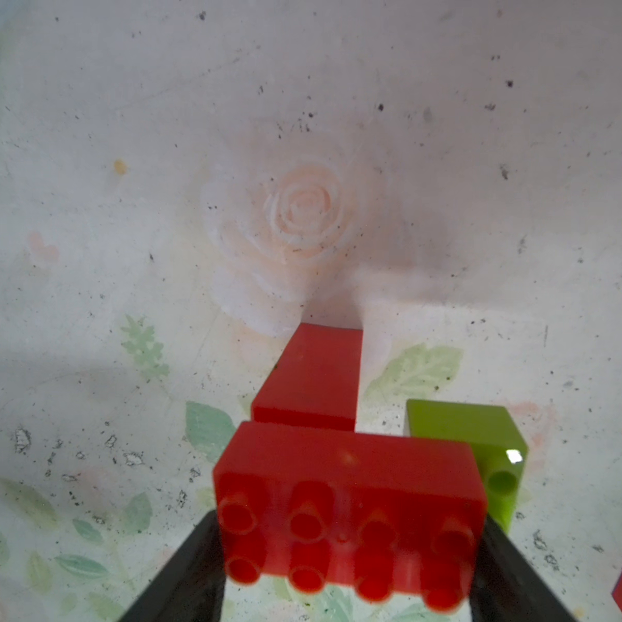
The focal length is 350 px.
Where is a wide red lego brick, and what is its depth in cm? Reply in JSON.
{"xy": [361, 510], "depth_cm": 8.0}
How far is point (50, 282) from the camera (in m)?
0.18
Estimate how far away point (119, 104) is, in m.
0.15
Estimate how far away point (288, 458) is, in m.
0.09
